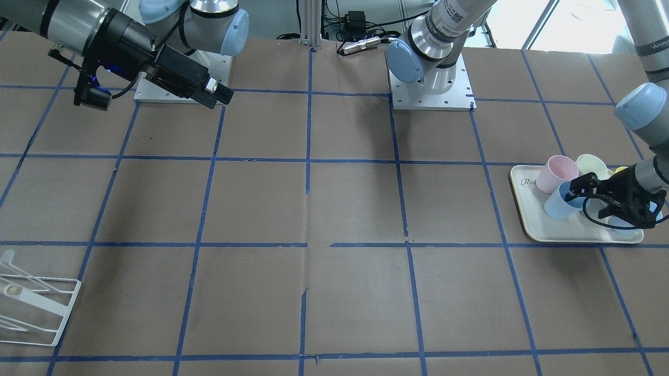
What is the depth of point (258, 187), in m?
0.92
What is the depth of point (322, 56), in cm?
116.6
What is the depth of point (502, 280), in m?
0.83
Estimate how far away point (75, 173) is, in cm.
91.4
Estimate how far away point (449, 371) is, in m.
0.73
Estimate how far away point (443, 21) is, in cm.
77.8
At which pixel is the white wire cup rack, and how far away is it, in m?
(59, 294), 0.770 m
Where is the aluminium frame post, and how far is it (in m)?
(310, 10), 1.088 m
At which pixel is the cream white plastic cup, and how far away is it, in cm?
(586, 163), 93.7 cm
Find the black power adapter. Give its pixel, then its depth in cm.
(356, 19), 227.5 cm
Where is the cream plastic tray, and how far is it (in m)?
(529, 203), 0.936 m
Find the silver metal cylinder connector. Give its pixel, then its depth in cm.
(371, 43), 119.6 cm
